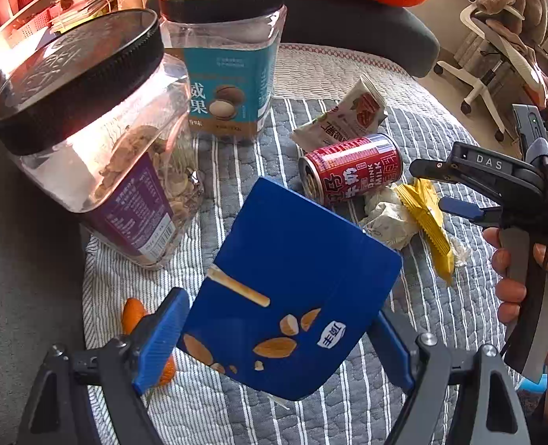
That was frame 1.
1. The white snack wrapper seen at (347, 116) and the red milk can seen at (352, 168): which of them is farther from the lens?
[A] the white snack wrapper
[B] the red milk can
[A]
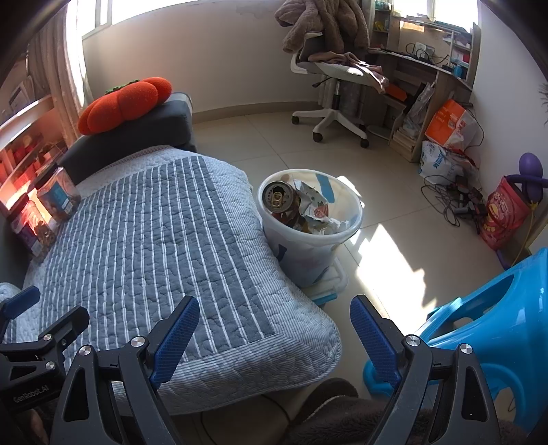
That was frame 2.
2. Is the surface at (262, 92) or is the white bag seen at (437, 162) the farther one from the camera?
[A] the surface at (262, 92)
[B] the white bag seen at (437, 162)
[A]
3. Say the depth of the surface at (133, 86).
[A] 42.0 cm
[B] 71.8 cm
[A]
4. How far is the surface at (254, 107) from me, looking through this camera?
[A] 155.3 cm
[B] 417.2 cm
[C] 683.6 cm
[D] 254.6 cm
[A]
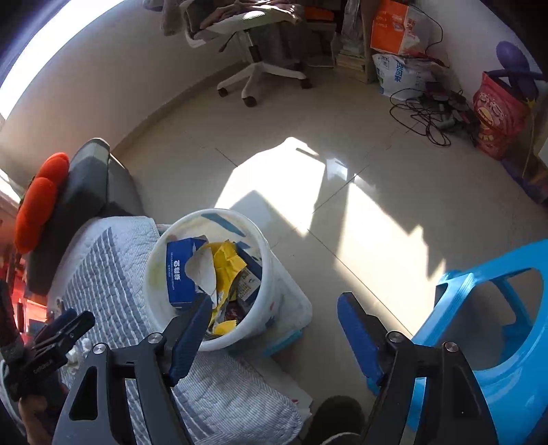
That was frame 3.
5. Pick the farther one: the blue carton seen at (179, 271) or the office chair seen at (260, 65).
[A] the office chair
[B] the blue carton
[A]
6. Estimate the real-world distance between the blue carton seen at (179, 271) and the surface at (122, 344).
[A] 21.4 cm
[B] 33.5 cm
[A]
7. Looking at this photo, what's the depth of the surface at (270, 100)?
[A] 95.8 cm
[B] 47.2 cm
[A]
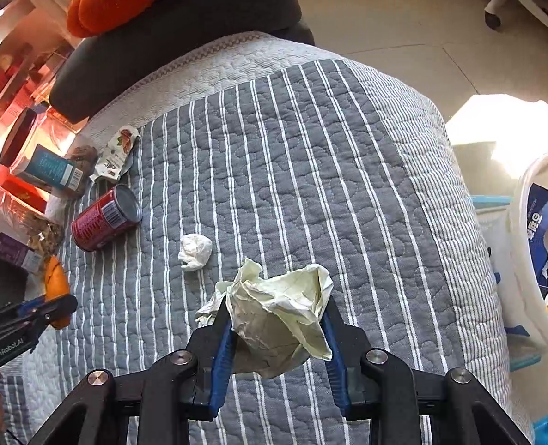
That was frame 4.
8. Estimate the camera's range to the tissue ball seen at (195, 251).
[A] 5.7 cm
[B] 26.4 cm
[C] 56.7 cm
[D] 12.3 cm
[B]
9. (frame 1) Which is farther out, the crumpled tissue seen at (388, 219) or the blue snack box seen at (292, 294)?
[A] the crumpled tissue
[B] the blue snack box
[A]
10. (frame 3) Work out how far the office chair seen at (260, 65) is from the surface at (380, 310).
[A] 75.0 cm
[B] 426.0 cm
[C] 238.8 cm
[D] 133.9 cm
[D]
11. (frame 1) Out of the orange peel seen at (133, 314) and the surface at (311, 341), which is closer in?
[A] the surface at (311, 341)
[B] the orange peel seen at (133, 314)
[A]
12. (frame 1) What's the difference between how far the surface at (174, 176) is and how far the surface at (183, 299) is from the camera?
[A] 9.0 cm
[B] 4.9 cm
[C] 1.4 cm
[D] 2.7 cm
[B]
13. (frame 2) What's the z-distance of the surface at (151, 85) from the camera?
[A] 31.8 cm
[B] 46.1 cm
[B]
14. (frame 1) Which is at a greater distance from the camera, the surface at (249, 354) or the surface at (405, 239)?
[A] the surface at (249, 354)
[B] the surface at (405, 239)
[B]
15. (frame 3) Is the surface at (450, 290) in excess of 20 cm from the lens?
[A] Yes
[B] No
[A]
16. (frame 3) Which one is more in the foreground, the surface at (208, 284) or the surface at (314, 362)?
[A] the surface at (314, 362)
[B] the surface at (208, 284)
[B]
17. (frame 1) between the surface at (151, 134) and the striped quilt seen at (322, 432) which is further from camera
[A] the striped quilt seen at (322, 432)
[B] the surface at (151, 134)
[A]
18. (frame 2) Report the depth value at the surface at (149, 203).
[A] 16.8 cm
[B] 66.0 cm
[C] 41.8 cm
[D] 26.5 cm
[C]
